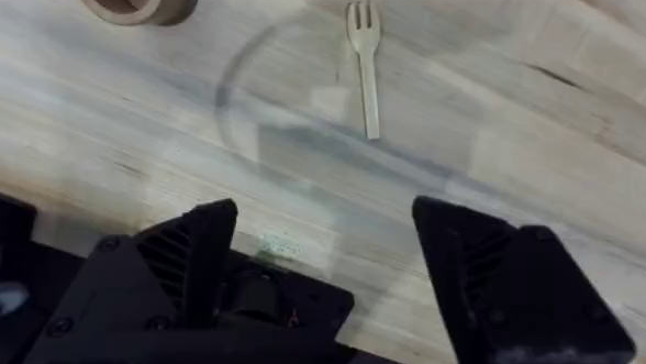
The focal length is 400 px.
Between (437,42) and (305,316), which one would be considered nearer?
(437,42)

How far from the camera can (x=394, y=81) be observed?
1.125 feet

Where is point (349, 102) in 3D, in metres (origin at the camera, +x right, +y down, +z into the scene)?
(0.023, -0.069, 0.349)

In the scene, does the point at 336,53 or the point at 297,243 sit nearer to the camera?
the point at 336,53

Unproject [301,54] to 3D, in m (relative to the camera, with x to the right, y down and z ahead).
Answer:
(-0.018, -0.106, 0.332)

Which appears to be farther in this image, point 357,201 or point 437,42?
point 357,201

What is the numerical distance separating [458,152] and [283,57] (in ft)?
0.585

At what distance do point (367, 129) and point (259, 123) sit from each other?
0.095m

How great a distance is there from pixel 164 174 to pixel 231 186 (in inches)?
2.43

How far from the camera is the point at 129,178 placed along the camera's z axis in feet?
1.218

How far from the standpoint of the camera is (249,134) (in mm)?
357

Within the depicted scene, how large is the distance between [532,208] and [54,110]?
0.449 m

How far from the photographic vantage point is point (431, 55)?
33.5cm

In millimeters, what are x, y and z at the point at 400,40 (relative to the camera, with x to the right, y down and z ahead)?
(64, -117, 330)

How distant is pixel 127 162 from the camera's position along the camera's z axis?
0.365m

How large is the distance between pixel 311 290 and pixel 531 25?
0.312m

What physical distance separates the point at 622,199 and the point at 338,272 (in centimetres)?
28.8

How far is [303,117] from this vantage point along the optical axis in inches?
13.88

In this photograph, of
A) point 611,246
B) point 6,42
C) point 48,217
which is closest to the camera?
point 6,42

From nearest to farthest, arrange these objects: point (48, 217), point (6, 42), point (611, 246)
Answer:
1. point (6, 42)
2. point (48, 217)
3. point (611, 246)

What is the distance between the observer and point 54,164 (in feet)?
1.194

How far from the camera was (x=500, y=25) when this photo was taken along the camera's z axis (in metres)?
0.328

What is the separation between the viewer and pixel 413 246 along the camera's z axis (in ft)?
1.340
